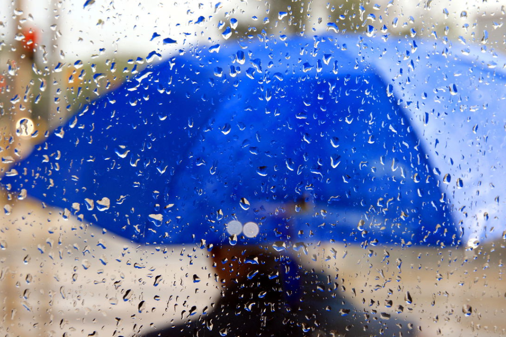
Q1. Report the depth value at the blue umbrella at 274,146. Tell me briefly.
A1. It's roughly 101.7 cm from the lens.

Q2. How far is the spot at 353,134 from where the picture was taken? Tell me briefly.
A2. About 102.9 cm from the camera.

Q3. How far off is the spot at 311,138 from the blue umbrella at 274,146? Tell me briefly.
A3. About 6.8 cm.

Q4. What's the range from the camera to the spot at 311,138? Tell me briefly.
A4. Estimated at 102.0 cm.

